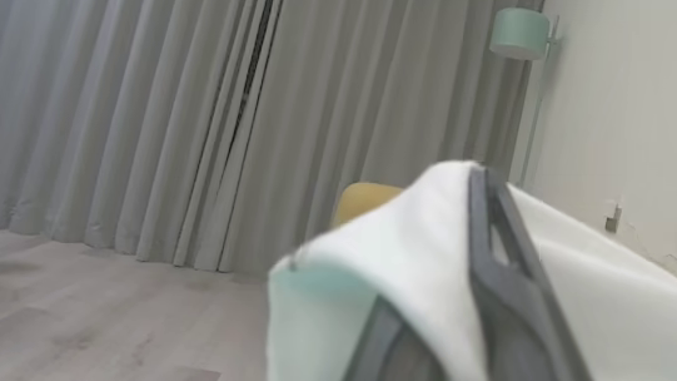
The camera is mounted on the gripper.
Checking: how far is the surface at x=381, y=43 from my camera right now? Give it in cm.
338.6
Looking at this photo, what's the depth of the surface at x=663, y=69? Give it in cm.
187.1
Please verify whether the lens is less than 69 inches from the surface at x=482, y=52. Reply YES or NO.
NO
